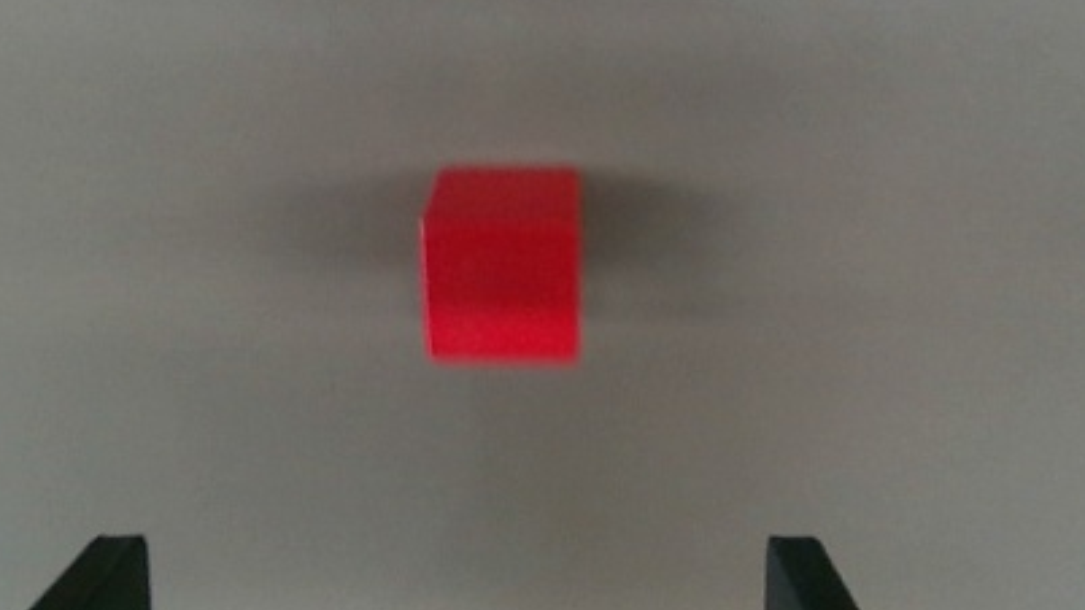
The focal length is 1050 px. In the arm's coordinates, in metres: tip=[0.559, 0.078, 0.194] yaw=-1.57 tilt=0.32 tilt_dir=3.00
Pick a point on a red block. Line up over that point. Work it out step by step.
Red block: at (497, 222)
Where the gripper would land: (519, 120)
Offset right in the image ≈ -0.004 m
Offset up in the image ≈ -0.013 m
Image right, in the arm's axes = (cos(yaw), sin(yaw)) = (cos(-1.57), sin(-1.57)) = (0.001, -1.000)
Image up, in the arm's axes = (-sin(yaw), cos(yaw)) = (1.000, 0.001)
Move = offset right · image right + offset up · image up = -0.004 · (0.001, -1.000) + (-0.013) · (1.000, 0.001) = (-0.013, 0.004) m
Goal = tip + move = (0.559, 0.078) + (-0.013, 0.004) = (0.546, 0.082) m
Distance to move = √((-0.013)² + 0.004²) = 0.014 m
Lined up to begin with (within 0.02 m)? 0.014 < 0.02, so yes
